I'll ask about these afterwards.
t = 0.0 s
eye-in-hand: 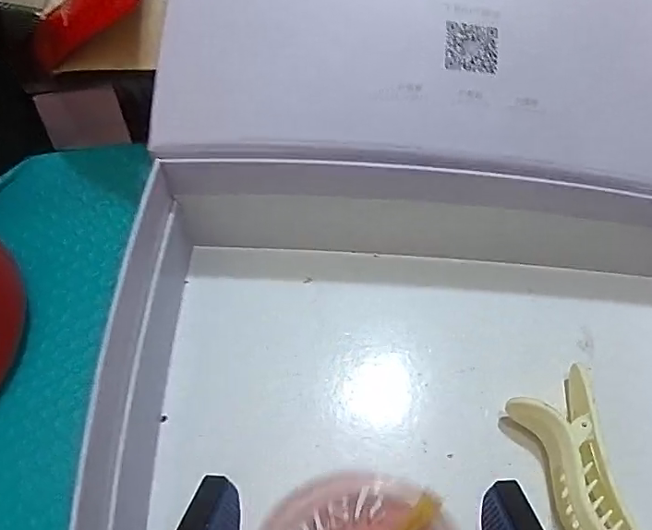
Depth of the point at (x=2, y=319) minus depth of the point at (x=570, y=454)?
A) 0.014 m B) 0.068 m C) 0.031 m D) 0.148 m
C
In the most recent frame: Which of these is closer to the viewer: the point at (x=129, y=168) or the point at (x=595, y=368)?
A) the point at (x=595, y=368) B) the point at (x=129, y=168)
A
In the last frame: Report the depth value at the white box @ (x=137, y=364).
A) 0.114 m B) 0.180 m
B
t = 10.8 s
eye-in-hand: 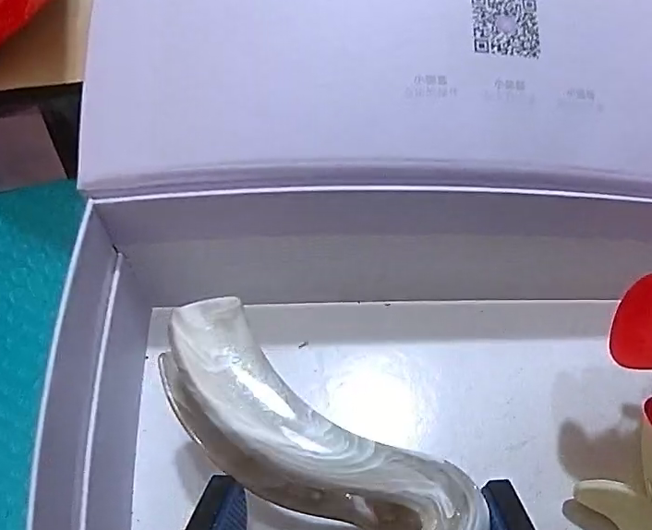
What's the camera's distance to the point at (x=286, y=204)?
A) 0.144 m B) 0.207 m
A
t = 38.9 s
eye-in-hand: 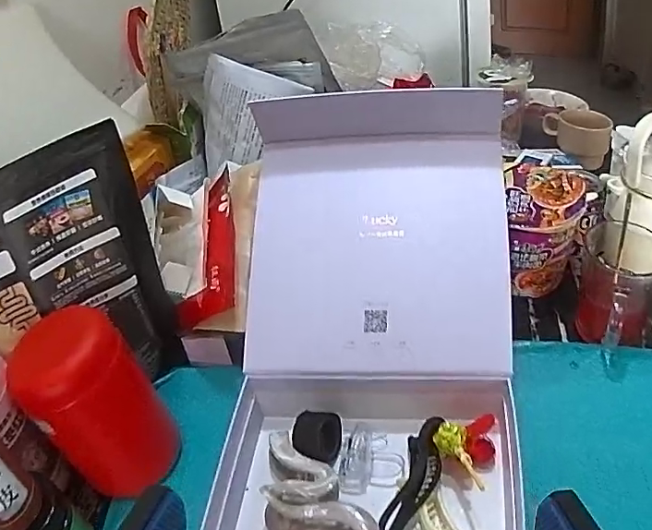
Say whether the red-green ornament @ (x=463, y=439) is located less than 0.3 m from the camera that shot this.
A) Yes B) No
B
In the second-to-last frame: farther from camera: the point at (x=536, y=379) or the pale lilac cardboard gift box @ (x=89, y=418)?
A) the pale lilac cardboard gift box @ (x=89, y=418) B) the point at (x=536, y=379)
B
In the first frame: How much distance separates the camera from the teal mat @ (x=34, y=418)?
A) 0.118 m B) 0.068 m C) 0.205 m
C
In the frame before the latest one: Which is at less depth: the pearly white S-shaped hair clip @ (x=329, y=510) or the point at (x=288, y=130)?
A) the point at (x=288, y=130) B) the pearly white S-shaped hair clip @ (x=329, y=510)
B
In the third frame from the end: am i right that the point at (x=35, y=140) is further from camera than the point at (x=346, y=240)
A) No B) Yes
B
